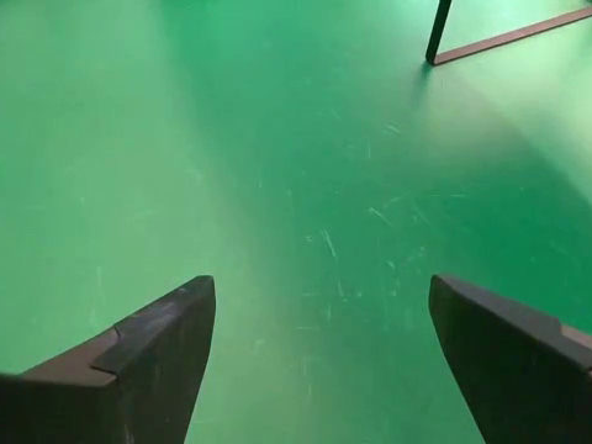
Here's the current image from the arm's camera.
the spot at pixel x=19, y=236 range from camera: 10.3 inches
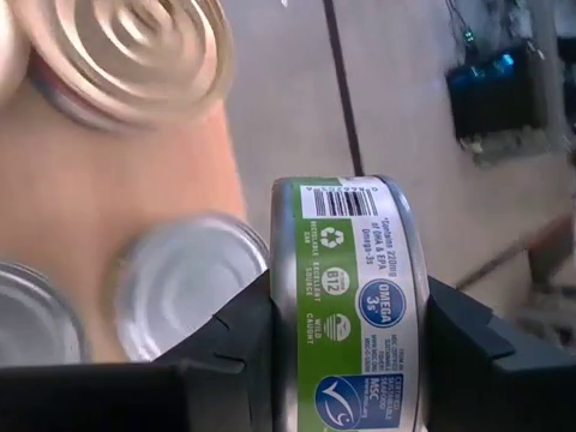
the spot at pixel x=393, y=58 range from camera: 83.8 inches
